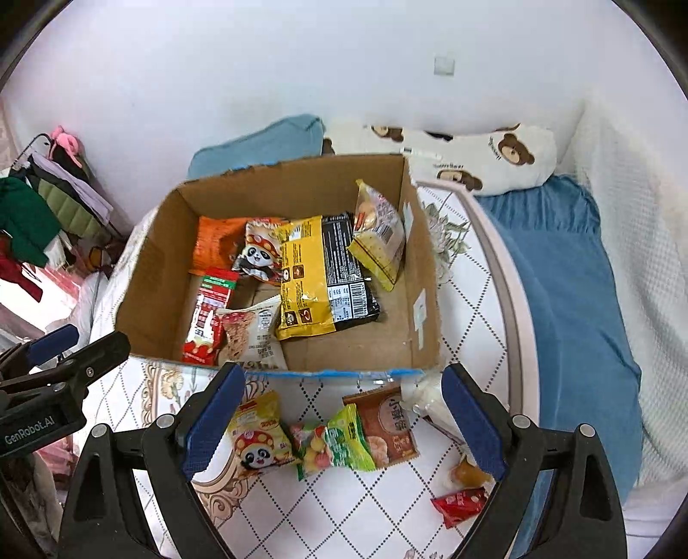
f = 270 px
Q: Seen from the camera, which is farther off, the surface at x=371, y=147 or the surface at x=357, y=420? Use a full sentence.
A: Comparing the surface at x=357, y=420 and the surface at x=371, y=147, the more distant object is the surface at x=371, y=147.
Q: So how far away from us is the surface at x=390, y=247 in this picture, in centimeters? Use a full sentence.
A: Seen from the camera, the surface at x=390, y=247 lies at a depth of 29cm.
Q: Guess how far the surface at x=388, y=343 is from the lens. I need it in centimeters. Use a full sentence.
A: From where the picture was taken, the surface at x=388, y=343 is about 29cm away.
